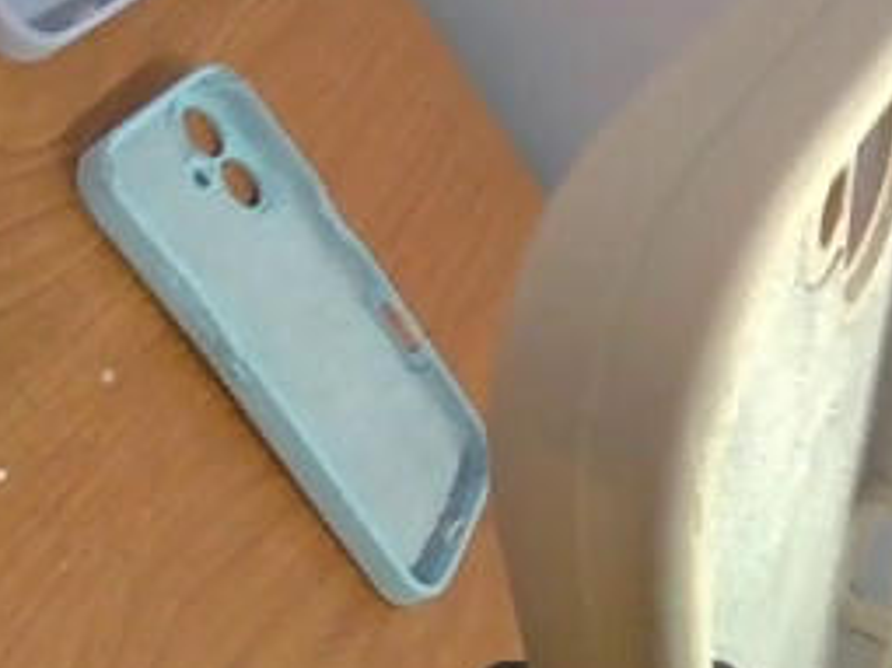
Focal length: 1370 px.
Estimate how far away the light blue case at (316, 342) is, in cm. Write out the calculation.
Actual size ~ 15.2 cm
Opposite edges: (141, 113), (468, 541)
Size in pixels = sqrt((468 - 141)**2 + (541 - 113)**2) = 539 px
Depth = focal length * actual size / size in pixels = 1370 * 15.2 / 539 = 38.6 cm
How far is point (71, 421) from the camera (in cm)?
30.0
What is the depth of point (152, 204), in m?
0.35
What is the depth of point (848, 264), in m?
0.12
